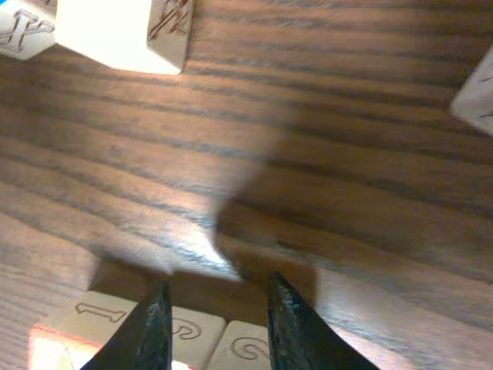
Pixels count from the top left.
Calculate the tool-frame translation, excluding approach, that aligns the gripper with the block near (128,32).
left: 2.2 centimetres; up: 7.1 centimetres

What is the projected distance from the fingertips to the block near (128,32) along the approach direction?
around 2.7 centimetres

